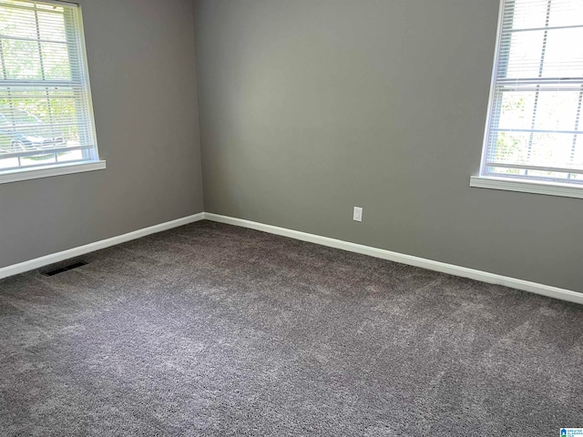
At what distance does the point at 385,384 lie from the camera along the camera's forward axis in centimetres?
217

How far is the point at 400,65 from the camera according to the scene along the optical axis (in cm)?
342

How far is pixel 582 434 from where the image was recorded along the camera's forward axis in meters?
1.87

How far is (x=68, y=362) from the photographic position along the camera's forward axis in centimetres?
234

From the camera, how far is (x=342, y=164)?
3.91 metres

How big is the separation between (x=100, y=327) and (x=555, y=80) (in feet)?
11.0

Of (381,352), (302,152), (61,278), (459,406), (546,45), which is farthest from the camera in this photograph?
(302,152)

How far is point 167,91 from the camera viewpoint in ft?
14.5

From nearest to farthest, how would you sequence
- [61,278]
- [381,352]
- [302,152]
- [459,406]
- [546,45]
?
[459,406] < [381,352] < [546,45] < [61,278] < [302,152]

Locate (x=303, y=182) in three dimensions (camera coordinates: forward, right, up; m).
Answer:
(4.19, 0.12, 0.35)

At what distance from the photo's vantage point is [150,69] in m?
4.21

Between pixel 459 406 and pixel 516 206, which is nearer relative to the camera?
pixel 459 406

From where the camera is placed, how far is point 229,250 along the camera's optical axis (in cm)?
404

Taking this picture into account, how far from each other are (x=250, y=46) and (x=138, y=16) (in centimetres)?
106

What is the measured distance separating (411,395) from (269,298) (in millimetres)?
1276

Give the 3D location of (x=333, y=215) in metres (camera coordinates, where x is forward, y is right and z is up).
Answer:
(4.08, 0.40, 0.03)

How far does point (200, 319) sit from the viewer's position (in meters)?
2.81

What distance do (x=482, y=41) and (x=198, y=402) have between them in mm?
2936

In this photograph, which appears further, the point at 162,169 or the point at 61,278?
the point at 162,169

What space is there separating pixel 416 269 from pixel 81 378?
256 cm

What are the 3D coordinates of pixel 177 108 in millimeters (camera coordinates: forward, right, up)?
(4551, -1198, 1151)

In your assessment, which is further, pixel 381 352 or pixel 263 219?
pixel 263 219

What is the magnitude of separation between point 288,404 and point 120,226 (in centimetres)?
284
